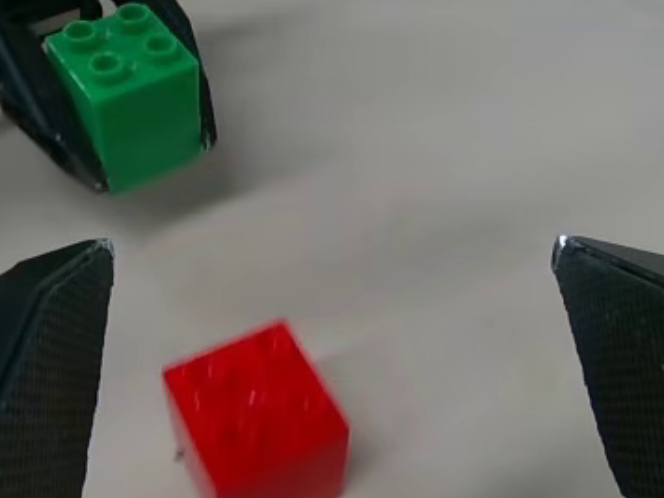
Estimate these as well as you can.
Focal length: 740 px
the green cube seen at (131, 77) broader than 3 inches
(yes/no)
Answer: No.
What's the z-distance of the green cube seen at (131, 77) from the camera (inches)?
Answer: The green cube seen at (131, 77) sits about 7.5 inches away.
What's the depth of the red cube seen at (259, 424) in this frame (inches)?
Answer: Looks like 5.8 inches.
